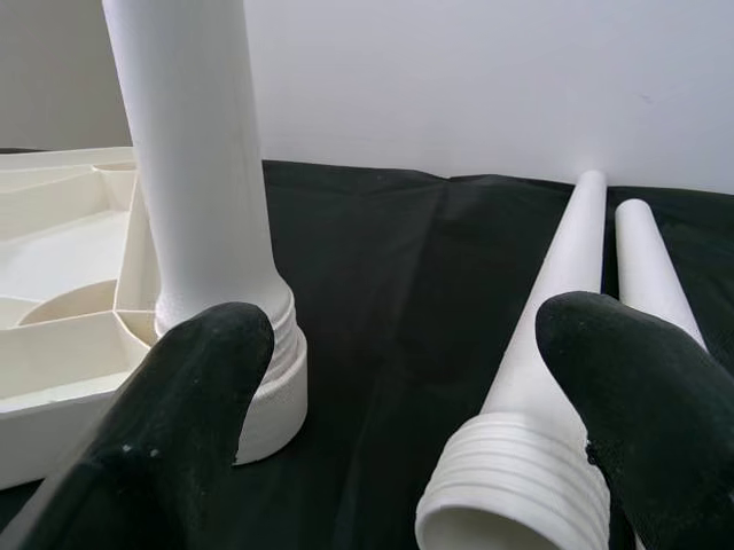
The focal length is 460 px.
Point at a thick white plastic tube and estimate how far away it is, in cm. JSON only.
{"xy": [181, 60], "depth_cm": 13.1}
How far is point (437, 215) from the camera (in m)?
0.370
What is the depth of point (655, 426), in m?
0.064
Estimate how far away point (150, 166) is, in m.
0.144
